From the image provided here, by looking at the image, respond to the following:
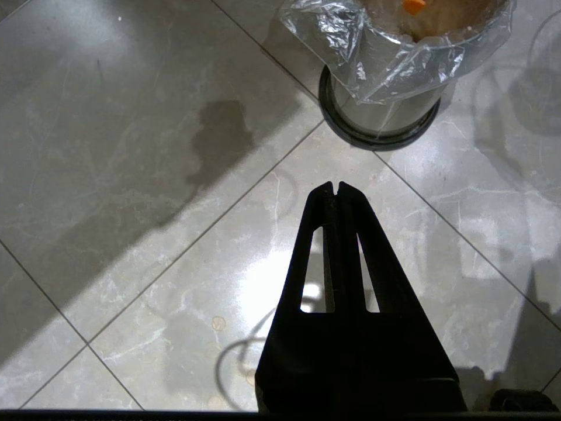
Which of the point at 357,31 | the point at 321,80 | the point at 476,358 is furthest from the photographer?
the point at 321,80

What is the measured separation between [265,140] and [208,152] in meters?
0.110

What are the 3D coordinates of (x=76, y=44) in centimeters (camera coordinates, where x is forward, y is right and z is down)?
(78.4, -40.3, -32.9)

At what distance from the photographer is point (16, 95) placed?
0.769 metres

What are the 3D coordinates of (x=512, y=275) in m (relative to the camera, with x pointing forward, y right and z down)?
(0.652, 0.413, 0.116)

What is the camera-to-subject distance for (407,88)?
41.4 centimetres

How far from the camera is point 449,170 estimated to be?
69.4 centimetres

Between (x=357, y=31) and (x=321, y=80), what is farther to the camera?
(x=321, y=80)

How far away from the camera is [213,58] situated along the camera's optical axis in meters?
0.764

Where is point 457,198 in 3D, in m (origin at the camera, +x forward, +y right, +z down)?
(0.683, 0.325, -0.022)

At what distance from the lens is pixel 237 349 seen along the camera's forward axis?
0.659m

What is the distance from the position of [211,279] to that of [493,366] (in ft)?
1.677

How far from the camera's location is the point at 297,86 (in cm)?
74.3

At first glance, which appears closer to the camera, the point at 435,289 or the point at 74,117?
the point at 435,289

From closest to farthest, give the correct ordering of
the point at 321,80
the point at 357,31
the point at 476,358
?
the point at 357,31
the point at 476,358
the point at 321,80

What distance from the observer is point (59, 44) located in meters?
0.786

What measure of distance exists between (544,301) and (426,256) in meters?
0.221

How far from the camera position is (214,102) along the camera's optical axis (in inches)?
29.38

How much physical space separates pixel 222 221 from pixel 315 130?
0.801 feet

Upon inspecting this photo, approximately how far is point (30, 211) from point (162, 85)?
1.102 feet

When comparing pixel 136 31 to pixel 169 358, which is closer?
pixel 169 358

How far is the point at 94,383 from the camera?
26.01 inches

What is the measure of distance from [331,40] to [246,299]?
17.33 inches
